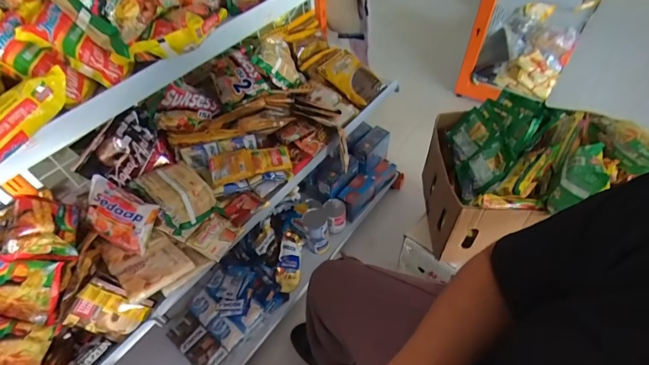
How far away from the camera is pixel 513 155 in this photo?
71.3 centimetres

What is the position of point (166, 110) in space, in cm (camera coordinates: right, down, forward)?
(-33.2, -15.0, 73.4)

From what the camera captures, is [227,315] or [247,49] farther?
[227,315]

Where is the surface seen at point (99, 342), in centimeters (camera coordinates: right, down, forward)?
(-38.1, 27.2, 59.3)

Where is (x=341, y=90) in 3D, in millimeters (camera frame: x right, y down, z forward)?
(48, -256, 974)

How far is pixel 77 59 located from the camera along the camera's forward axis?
1.280ft

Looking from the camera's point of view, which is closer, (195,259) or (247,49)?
(195,259)

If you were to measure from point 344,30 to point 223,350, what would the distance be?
103.9cm

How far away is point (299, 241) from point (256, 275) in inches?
6.91

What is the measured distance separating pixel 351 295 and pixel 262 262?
1.692 ft

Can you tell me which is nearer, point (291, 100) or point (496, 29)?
point (291, 100)

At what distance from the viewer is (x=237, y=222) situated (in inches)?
28.03

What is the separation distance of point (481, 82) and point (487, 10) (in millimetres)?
326

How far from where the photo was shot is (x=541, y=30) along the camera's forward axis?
1.885m

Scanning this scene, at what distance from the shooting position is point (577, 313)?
0.339m

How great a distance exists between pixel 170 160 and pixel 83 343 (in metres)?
0.373

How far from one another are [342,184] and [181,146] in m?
0.520

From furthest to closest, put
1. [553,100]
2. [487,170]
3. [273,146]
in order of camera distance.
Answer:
1. [553,100]
2. [273,146]
3. [487,170]

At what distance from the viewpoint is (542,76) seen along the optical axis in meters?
1.597

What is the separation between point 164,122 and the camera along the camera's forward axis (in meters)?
0.749

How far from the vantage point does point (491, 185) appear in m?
0.721

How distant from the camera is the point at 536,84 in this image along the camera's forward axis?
157.9 centimetres

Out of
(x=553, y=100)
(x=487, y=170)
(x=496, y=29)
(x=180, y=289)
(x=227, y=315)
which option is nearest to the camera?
(x=180, y=289)
